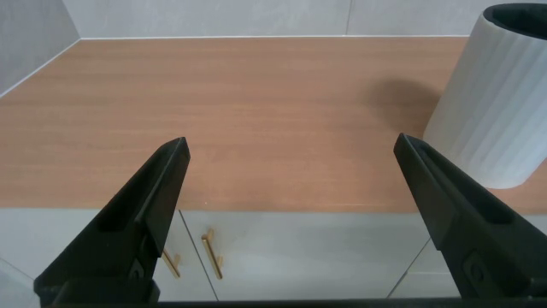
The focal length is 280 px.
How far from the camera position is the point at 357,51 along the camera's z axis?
71.2 cm

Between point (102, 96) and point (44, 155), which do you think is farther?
point (102, 96)

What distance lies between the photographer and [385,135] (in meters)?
0.467

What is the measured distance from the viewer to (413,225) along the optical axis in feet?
1.299

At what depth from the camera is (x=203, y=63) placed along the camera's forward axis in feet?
2.213

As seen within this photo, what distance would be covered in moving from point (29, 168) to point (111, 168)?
0.441ft

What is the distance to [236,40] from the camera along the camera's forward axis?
77.3 centimetres

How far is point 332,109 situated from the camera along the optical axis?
523mm

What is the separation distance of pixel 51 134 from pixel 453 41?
978mm

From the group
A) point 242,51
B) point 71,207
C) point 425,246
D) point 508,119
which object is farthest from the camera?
point 242,51

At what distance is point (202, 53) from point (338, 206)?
1.805ft

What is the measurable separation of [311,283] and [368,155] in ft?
1.053

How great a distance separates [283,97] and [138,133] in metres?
0.278

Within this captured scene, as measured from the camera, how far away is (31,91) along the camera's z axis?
0.595m

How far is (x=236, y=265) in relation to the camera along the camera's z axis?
51.6 centimetres

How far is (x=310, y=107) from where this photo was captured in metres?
0.532

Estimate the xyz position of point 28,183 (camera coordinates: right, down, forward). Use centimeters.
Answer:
(-36.2, 4.0, 40.9)

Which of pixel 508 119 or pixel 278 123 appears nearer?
pixel 508 119

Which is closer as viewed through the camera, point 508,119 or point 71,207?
point 508,119

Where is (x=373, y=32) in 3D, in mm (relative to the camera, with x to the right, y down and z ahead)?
(286, -351, 774)

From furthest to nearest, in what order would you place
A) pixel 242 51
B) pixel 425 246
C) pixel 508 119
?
pixel 242 51 → pixel 425 246 → pixel 508 119

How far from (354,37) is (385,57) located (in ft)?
0.471

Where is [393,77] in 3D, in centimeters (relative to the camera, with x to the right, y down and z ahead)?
(27.2, -17.6, 61.2)
